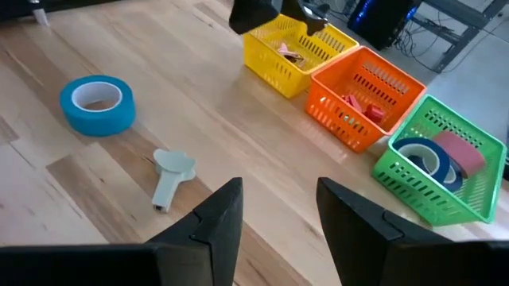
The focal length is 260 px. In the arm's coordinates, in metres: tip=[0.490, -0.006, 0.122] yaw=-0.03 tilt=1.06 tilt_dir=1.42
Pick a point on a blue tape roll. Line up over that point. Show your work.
Blue tape roll: at (98, 103)
Going straight down, the gripper lands at: (239, 265)
Gap right in the picture: about -0.159 m
Gap up in the picture: about 0.144 m
Picture right, in the arm's axes = (cos(yaw), sin(yaw)) = (cos(-0.03), sin(-0.03)) = (1.000, -0.030)
Picture up, in the arm's axes = (-sin(yaw), cos(yaw)) = (0.030, 1.000)
Move = gap right * picture right + gap up * picture up = -0.159 * (1.000, -0.030) + 0.144 * (0.030, 1.000) = (-0.155, 0.149) m
New position = tip + move = (0.490, -0.006) + (-0.155, 0.149) = (0.335, 0.143) m
Length of the move = sqrt((-0.155)^2 + 0.149^2) = 0.215 m
Lined up before the move (within 0.02 m)? 0.215 >= 0.02, so no
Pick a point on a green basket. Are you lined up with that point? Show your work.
Green basket: at (445, 171)
Going straight down, the gripper lands at: (239, 265)
Gap right in the picture: about 0.209 m
Gap up in the picture: about 0.094 m
Picture right, in the arm's axes = (cos(yaw), sin(yaw)) = (cos(-0.03), sin(-0.03)) = (1.000, -0.030)
Picture up, in the arm's axes = (-sin(yaw), cos(yaw)) = (0.030, 1.000)
Move = gap right * picture right + gap up * picture up = 0.209 * (1.000, -0.030) + 0.094 * (0.030, 1.000) = (0.212, 0.088) m
New position = tip + move = (0.490, -0.006) + (0.212, 0.088) = (0.702, 0.082) m
Length of the move = sqrt(0.212^2 + 0.088^2) = 0.230 m
Lined up (within 0.02 m)? 0.230 >= 0.02, so no
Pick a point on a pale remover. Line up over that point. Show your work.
Pale remover: at (169, 176)
Going straight down, the gripper lands at: (239, 265)
Gap right in the picture: about -0.066 m
Gap up in the picture: about 0.058 m
Picture right, in the arm's axes = (cos(yaw), sin(yaw)) = (cos(-0.03), sin(-0.03)) = (1.000, -0.030)
Picture up, in the arm's axes = (-sin(yaw), cos(yaw)) = (0.030, 1.000)
Move = gap right * picture right + gap up * picture up = -0.066 * (1.000, -0.030) + 0.058 * (0.030, 1.000) = (-0.064, 0.060) m
New position = tip + move = (0.490, -0.006) + (-0.064, 0.060) = (0.426, 0.054) m
Length of the move = sqrt((-0.064)^2 + 0.060^2) = 0.088 m
Lined up before the move (within 0.02 m)? 0.088 >= 0.02, so no
